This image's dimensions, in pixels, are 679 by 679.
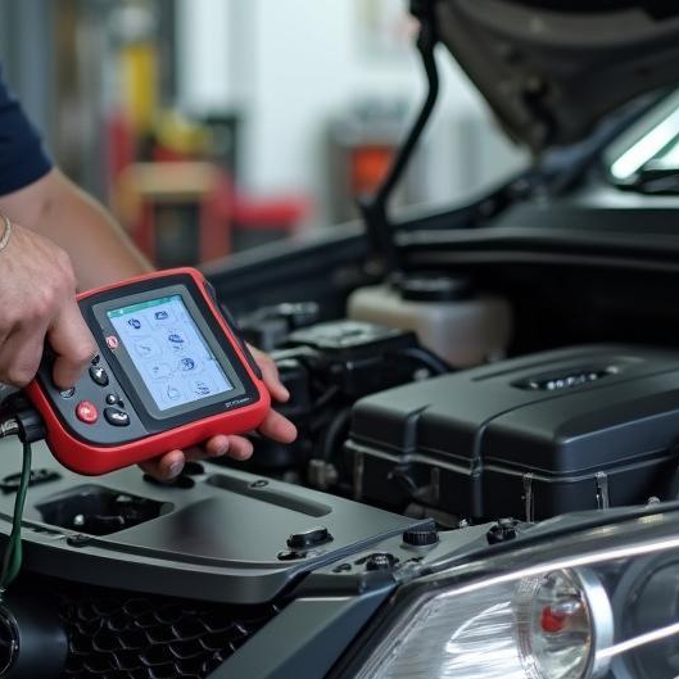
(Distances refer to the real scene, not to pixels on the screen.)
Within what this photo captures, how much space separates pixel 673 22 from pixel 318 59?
8870mm

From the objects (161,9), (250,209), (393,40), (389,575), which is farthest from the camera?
(393,40)

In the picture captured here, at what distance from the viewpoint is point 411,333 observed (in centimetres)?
167

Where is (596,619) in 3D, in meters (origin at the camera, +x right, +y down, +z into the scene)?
(0.17, 0.18, 0.97)

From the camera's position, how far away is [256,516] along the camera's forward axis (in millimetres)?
1254

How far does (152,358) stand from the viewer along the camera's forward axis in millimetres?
1304

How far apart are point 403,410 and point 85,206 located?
66 cm

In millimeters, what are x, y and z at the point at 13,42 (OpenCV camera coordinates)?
(-1198, -1090, 5292)

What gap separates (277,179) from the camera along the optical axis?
10.6 meters

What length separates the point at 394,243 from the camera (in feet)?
6.76

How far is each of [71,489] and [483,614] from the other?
52cm

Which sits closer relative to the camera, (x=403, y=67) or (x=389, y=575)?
(x=389, y=575)

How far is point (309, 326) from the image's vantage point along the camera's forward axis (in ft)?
5.96

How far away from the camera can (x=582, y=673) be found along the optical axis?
3.19 feet

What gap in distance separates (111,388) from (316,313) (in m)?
0.68

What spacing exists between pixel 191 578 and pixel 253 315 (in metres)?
0.80

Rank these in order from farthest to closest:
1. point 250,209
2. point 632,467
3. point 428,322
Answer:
1. point 250,209
2. point 428,322
3. point 632,467

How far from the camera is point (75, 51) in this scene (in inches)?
217

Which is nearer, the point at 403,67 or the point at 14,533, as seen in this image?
the point at 14,533

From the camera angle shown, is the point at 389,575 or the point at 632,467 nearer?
the point at 389,575

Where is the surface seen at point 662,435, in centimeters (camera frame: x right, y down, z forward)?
(28, 8, 128)

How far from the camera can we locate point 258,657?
1.04m

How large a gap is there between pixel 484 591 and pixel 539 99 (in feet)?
4.15
